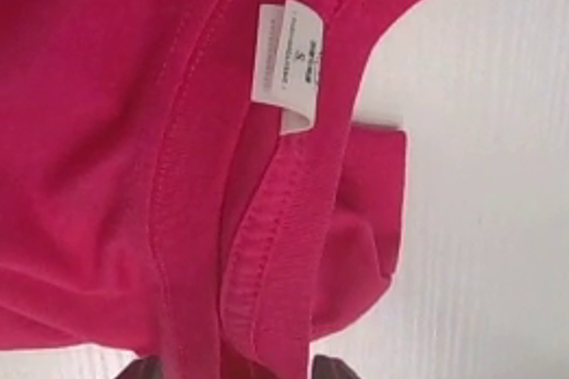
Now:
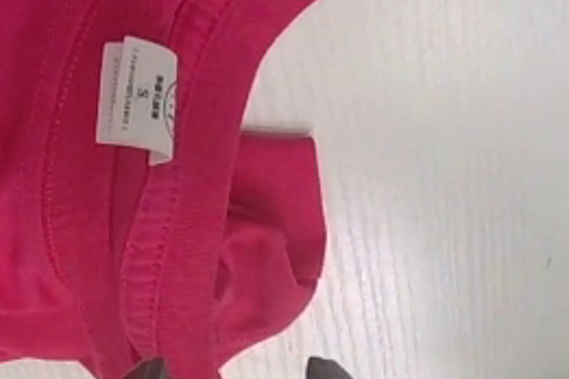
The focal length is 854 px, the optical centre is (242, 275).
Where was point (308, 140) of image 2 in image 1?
[400, 134]
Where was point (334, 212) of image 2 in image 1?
[411, 209]
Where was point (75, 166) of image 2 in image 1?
[197, 132]
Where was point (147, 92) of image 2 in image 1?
[303, 55]
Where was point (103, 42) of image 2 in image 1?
[257, 3]
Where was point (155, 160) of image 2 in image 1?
[290, 128]
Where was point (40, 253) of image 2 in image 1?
[139, 225]
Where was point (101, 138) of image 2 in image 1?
[257, 96]
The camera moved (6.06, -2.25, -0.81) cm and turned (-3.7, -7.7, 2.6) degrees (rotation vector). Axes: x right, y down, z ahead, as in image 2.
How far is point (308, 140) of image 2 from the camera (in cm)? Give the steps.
Match in image 1: (400, 134)
Lens distortion: small
Without the rotation = (400, 134) rotated by (3.7, 7.7, -2.6) degrees = (517, 61)
Shift in x = 517 − 308 = 209 px
Pixels from centre = 517 − 242 = 275 px
Depth = (focal length × move right − pixels from centre × move ahead) / shift = (854 × 6.06 − 275 × (-0.81)) / 209 = (5175.24 − (-222.75)) / 209 = 5397.99 / 209 = 25.8 cm
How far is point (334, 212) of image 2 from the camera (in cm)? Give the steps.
Match in image 1: (411, 209)
Lens distortion: small
Without the rotation = (411, 209) rotated by (3.7, 7.7, -2.6) degrees = (531, 139)
Shift in x = 531 − 334 = 197 px
Pixels from centre = 531 − 242 = 289 px
Depth = (focal length × move right − pixels from centre × move ahead) / shift = (854 × 6.06 − 289 × (-0.81)) / 197 = (5175.24 − (-234.09)) / 197 = 5409.33 / 197 = 27.5 cm
